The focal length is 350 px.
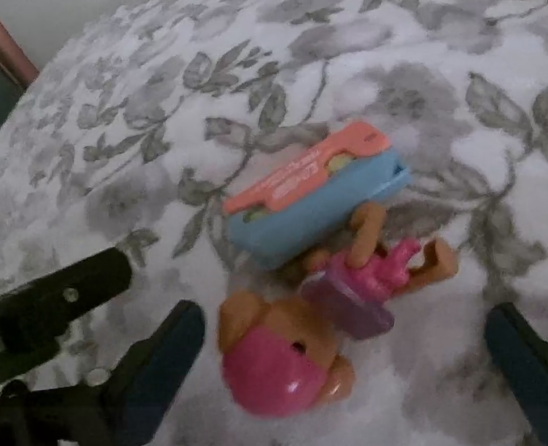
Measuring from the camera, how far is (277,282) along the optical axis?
5.70 inches

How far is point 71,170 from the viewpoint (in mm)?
272

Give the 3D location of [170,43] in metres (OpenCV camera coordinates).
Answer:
(-0.110, -0.172, 0.302)

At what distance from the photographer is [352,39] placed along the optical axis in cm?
19.4

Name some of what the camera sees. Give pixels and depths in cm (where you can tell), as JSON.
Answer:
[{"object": "toy dog", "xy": [279, 365], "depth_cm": 9.4}, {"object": "dark bar", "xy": [13, 325]}, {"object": "flower-print bed cover", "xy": [535, 121], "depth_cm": 12.2}]

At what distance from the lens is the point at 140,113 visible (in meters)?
0.26

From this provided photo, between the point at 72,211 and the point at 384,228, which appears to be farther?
the point at 72,211

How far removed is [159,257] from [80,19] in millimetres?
738

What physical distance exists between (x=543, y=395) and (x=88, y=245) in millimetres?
244

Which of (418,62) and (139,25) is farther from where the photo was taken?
(139,25)

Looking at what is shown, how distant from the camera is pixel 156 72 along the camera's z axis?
0.28m

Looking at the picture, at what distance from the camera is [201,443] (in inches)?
5.01

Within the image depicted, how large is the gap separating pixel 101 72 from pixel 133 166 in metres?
0.22

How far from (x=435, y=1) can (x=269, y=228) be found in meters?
0.19

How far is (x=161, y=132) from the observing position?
0.753 ft

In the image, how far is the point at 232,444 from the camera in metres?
0.12

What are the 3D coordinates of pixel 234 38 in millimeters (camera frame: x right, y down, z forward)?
(-38, -145, 252)

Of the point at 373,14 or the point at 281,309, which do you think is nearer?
the point at 281,309
